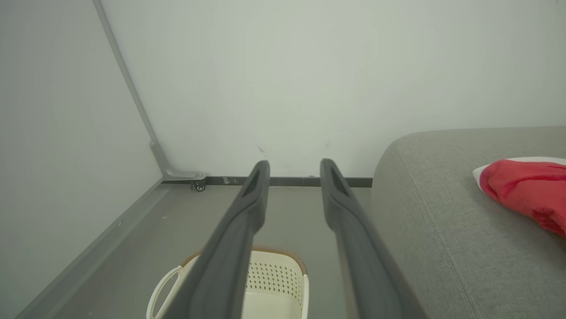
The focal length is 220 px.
<question>distance camera pixel 478,291
a) 86.6 cm b) 43.8 cm c) 22.2 cm</question>
<answer>c) 22.2 cm</answer>
<question>In this picture, how far from the camera is pixel 364,126?
a) 22.7 cm b) 42.2 cm c) 78.2 cm d) 145.2 cm</question>
<answer>c) 78.2 cm</answer>
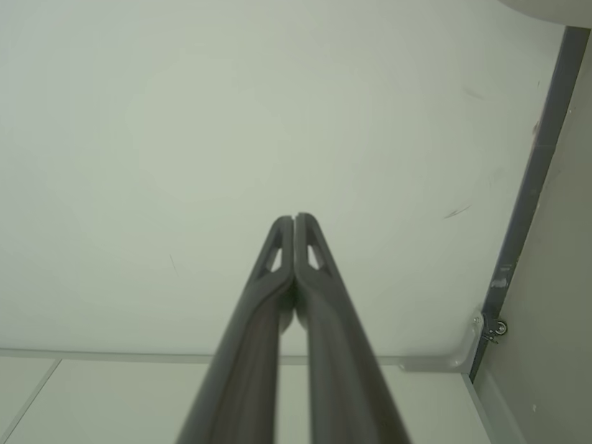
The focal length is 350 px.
<question>distance camera pixel 406,136
a) 75.4 cm b) 157.0 cm</question>
<answer>a) 75.4 cm</answer>
<question>In this picture, how far from the camera is pixel 327,63?
a) 69.0 cm b) 146.1 cm c) 32.5 cm</question>
<answer>a) 69.0 cm</answer>
